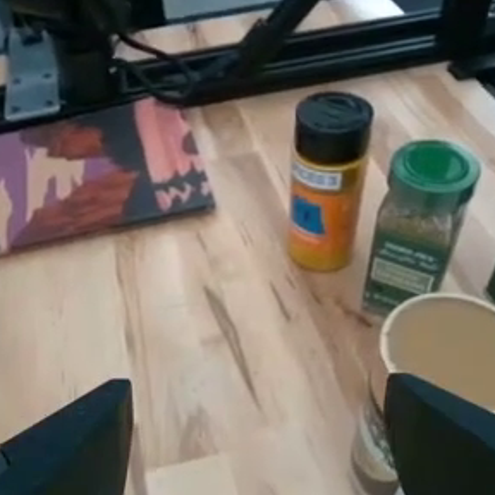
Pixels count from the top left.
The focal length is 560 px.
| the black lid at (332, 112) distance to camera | 31 cm |
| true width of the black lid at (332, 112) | 4 cm |
